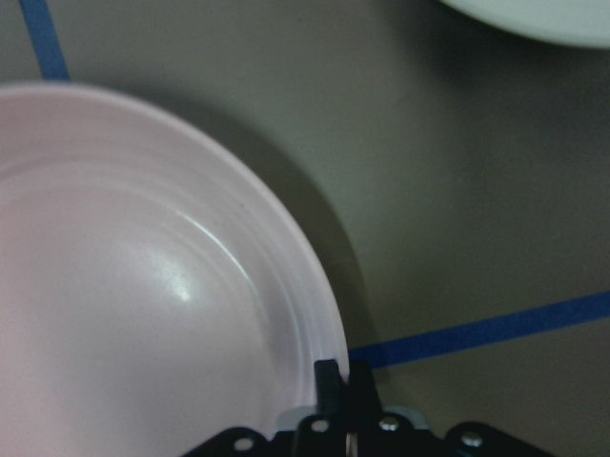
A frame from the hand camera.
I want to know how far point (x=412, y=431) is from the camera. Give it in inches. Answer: Depth: 4.4 in.
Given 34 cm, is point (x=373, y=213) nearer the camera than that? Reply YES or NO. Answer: YES
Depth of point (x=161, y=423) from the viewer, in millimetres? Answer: Close to 171 mm.
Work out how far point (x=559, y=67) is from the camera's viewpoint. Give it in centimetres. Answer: Depth: 15.0 cm.
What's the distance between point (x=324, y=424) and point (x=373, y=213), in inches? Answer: 3.1 in
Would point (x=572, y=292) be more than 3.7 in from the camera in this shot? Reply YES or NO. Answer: YES
